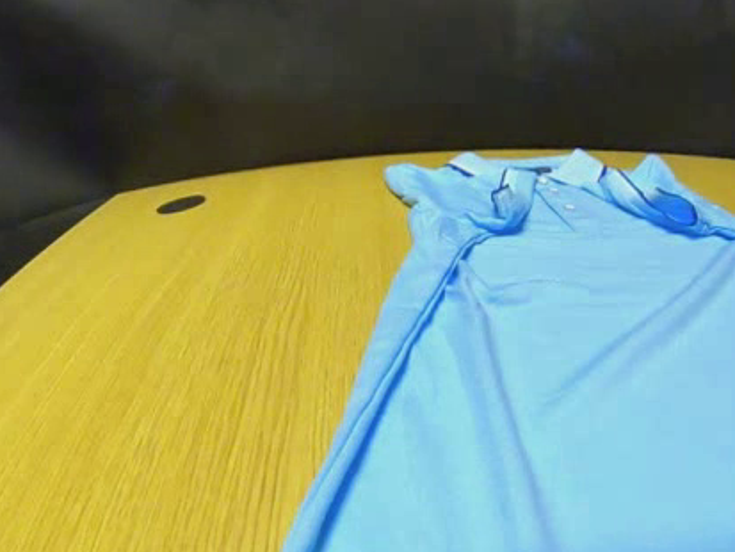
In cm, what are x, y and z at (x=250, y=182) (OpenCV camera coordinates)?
(-13.2, -12.5, 63.4)

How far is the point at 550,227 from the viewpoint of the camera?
1.319 ft

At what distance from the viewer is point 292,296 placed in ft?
1.111

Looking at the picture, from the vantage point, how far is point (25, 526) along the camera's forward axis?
17.9cm

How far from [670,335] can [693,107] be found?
568 millimetres

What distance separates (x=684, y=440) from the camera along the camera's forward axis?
0.618 feet

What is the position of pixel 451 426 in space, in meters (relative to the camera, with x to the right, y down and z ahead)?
(0.033, 0.066, 0.213)

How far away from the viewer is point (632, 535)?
0.498ft

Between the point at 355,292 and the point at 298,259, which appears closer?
the point at 355,292

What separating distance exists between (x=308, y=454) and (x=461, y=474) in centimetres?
6.0

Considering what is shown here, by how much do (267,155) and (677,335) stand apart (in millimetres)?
542

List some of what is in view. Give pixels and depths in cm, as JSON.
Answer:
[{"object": "light blue polo shirt", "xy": [632, 474], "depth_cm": 17.7}, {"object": "wooden table", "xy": [63, 474], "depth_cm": 20.8}]

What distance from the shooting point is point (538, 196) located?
469mm

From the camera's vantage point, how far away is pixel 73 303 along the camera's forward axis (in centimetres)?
37.6

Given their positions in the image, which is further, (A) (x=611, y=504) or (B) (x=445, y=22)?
(B) (x=445, y=22)

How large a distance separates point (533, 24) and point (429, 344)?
53.8 centimetres

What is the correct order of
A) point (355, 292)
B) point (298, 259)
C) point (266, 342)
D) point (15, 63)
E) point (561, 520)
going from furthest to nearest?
point (15, 63), point (298, 259), point (355, 292), point (266, 342), point (561, 520)

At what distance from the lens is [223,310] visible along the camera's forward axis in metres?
0.332
